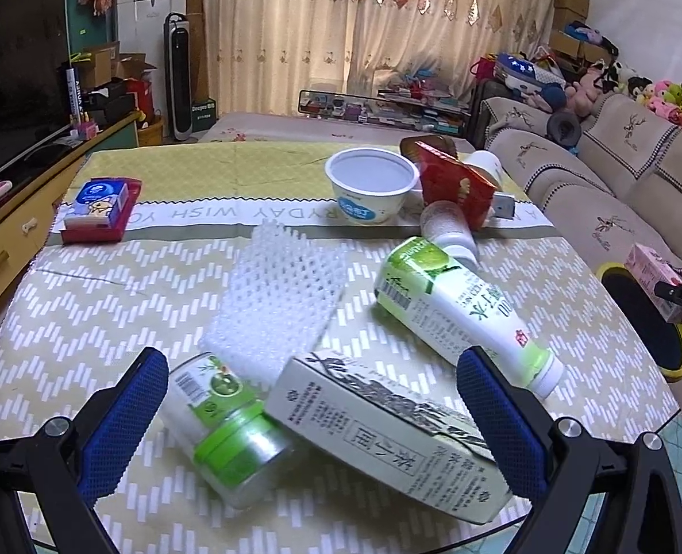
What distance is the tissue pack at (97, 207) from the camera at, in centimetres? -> About 28.9 centimetres
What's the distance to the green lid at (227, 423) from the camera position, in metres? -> About 0.148 metres
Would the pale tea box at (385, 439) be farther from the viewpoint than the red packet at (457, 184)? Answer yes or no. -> No
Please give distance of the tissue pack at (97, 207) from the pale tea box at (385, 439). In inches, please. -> About 13.1 inches
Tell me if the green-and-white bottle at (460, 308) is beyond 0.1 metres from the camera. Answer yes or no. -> Yes
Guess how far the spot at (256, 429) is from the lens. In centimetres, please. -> About 14.9 centimetres
